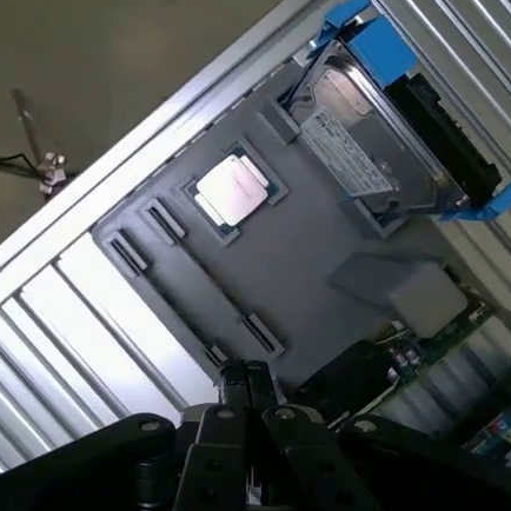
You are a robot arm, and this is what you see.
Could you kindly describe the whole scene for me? A black gripper reaches in from the bottom edge over a dark grey tray with shaped recesses and slots. A silver-topped processor chip sits in the tray, and a hard drive with blue bracket parts lies at the upper right. Ridged silvery metal surrounds the tray, and part of a green circuit board is visible at the lower right.
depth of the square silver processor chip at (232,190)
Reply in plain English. Relative to the camera, the square silver processor chip at (232,190) sits at a depth of 0.337 m.
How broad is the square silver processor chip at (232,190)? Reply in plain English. A gripper closing on the square silver processor chip at (232,190) needs an opening of about 0.048 m.
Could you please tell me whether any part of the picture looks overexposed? Yes, the shiny metal surface on the left is bright enough to look washed out.
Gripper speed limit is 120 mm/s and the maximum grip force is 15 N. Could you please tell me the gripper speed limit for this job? The gripper speed limit is 120 mm/s.
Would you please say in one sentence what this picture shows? It shows a robot gripper above a dark grey tray holding a processor chip and a hard drive, set on a ridged metal surface.
